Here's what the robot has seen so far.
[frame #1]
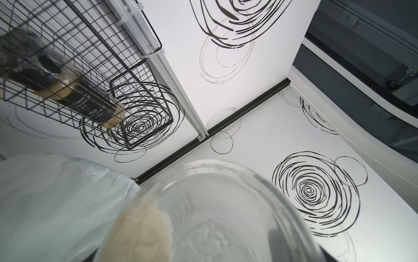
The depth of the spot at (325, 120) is seventy centimetres.
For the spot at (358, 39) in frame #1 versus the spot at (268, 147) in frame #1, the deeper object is the spot at (358, 39) in frame #1.
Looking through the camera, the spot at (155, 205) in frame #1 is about nine centimetres away.
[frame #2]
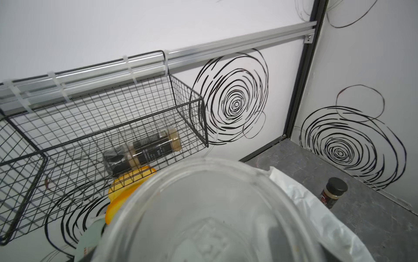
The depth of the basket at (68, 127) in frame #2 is twenty-seven centimetres.
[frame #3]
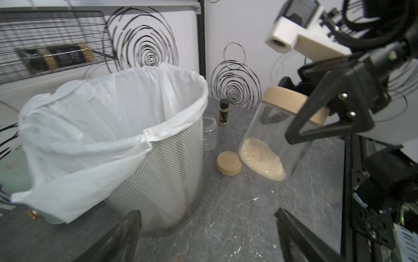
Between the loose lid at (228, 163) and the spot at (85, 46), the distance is forty-five centimetres.
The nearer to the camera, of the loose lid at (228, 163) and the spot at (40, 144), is the spot at (40, 144).
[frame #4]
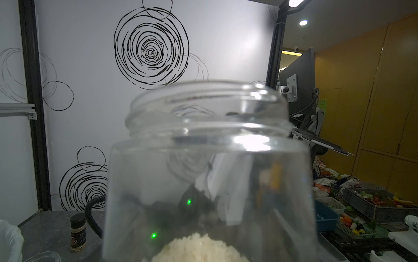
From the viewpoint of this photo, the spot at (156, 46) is sixty-four centimetres away.
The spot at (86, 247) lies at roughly forty-nine centimetres from the camera.
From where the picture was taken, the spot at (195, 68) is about sixty-seven centimetres away.
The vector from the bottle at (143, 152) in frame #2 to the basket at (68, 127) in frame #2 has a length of eighteen centimetres.
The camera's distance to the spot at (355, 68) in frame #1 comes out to one hundred forty-eight centimetres.
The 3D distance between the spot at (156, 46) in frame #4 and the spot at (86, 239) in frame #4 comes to seventy-five centimetres.
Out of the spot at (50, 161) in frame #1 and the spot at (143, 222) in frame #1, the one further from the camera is the spot at (50, 161) in frame #1.
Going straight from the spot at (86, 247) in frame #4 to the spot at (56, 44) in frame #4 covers seventy-three centimetres.
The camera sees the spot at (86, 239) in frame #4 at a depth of fifty-two centimetres.
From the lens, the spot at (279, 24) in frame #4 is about sixty-six centimetres away.
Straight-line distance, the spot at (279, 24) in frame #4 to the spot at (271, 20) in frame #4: four centimetres.
